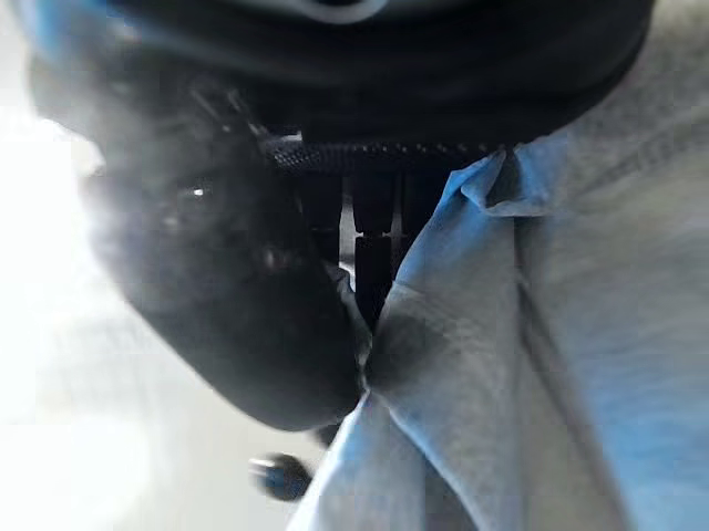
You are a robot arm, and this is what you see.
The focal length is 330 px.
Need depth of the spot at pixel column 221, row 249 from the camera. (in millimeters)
55 mm from the camera.

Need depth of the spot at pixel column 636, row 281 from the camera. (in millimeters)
78 mm from the camera.

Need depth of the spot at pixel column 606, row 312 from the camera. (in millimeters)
80 mm from the camera.

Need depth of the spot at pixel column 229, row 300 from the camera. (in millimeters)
59 mm from the camera.

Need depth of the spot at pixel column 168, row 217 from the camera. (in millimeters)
51 mm from the camera.

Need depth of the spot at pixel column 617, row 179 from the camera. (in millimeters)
82 mm from the camera.

